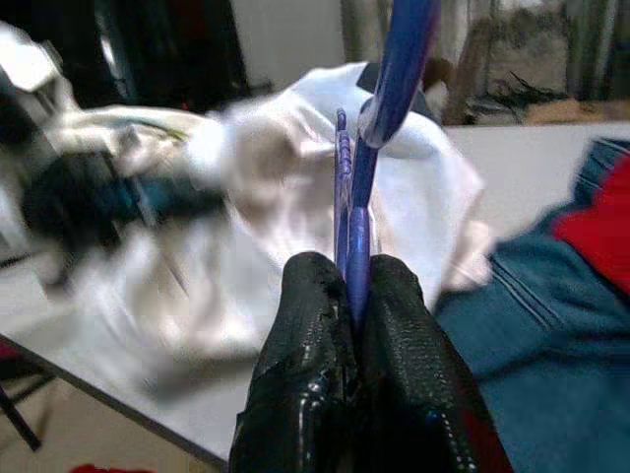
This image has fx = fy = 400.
Query: Find the distance between the spot seen at (356, 237) and the camera. A rough figure will do. Say it as you would aloud.
Result: nine centimetres
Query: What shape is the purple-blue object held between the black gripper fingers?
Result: It is long, thin and strap-like, with a loop towards the top.
Query: how far the spot at (374, 389) from the spot seen at (356, 237)
A rough figure will do. Say it as you would aloud.
Result: three centimetres
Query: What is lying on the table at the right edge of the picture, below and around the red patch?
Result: It is a piece of dark blue fabric that looks like denim clothing.
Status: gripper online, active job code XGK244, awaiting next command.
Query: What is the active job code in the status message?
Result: XGK244
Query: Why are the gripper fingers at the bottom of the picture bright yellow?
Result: They aren't yellow; the gripper fingers are black.
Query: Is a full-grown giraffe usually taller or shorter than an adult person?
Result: A full-grown giraffe is much taller than an adult person.
